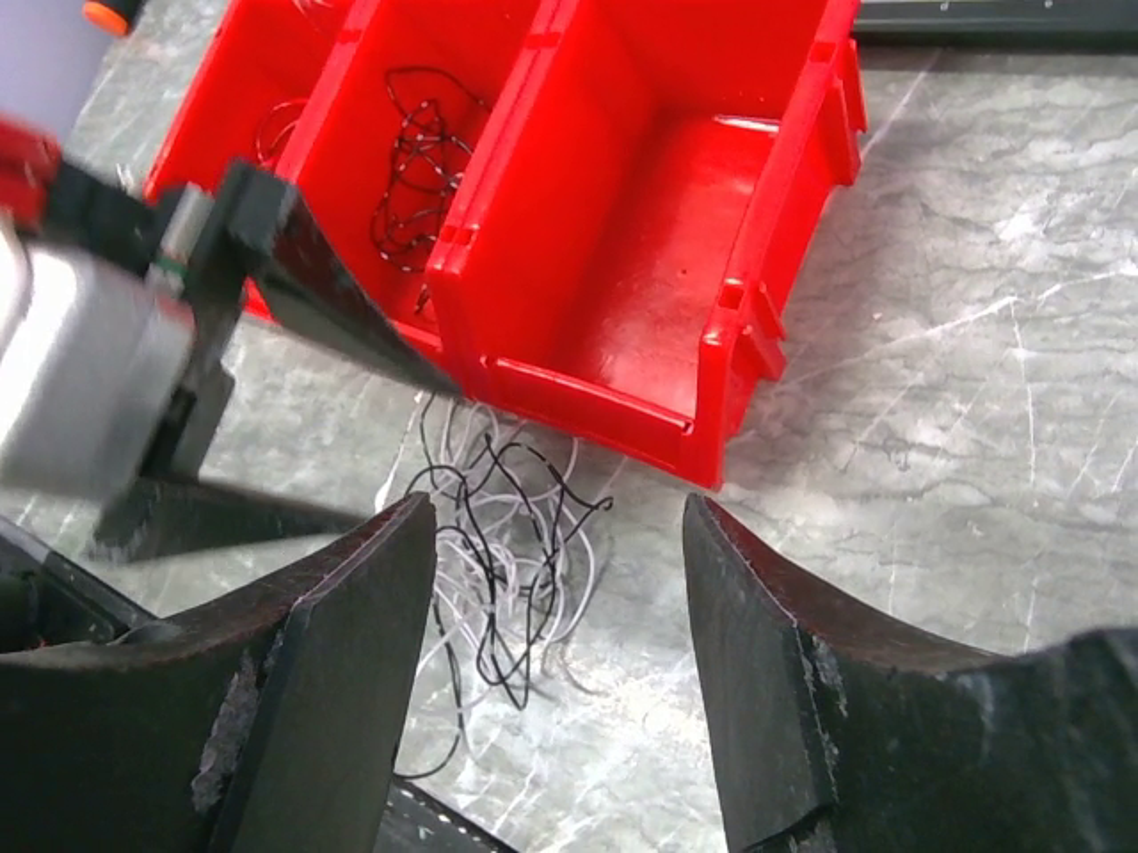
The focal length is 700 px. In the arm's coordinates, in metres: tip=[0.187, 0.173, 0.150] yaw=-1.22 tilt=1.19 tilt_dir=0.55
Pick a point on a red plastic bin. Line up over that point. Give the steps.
Red plastic bin: pixel (630, 226)
Going straight down, the gripper lands at: (742, 557)
Error right in the image ≈ -0.044 m
Error up in the image ≈ 0.158 m
Image right, in the arm's axes = (cos(yaw), sin(yaw)) = (cos(-1.22), sin(-1.22)) = (0.344, -0.939)
Image up, in the arm's axes = (-sin(yaw), cos(yaw)) = (0.939, 0.344)
Move = error right × image right + error up × image up = -0.044 × (0.344, -0.939) + 0.158 × (0.939, 0.344) = (0.133, 0.096) m
Goal = tip + move = (0.187, 0.173) + (0.133, 0.096) = (0.320, 0.269) m
Length of the move = √(0.133² + 0.096²) = 0.164 m
Lined up to begin with (within 0.02 m)? 0.164 ≥ 0.02, so no
